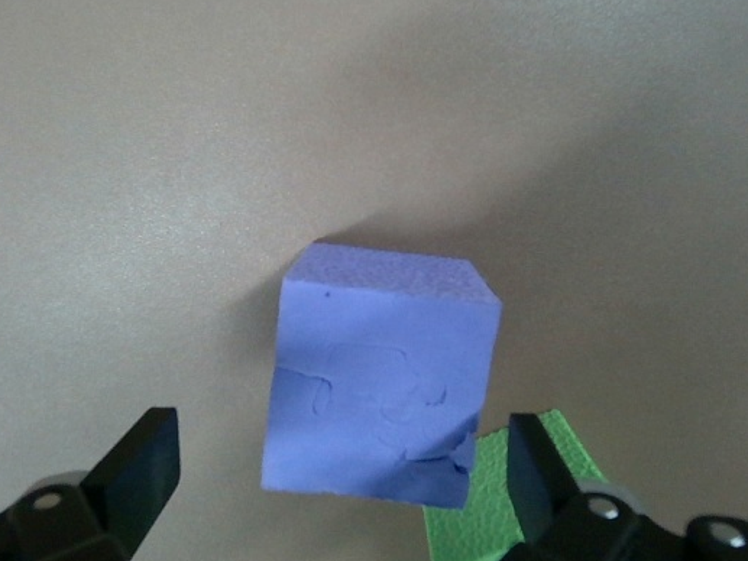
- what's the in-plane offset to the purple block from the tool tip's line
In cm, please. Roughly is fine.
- 1 cm right; 4 cm up
